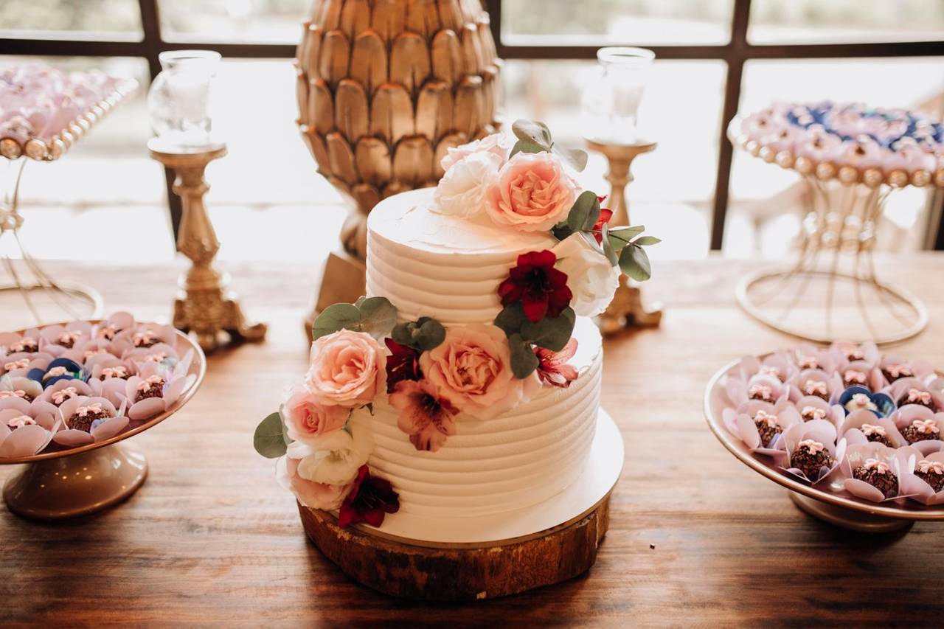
the floral cake decoration at (x=455, y=352) length ... 32 cm
the gold candle holder at (x=202, y=248) length ... 23 cm
the gold dessert stand at (x=835, y=258) width across ... 27 cm
dist the gold candle holder at (x=202, y=248) to the floral cake decoration at (x=455, y=352) ... 56 cm
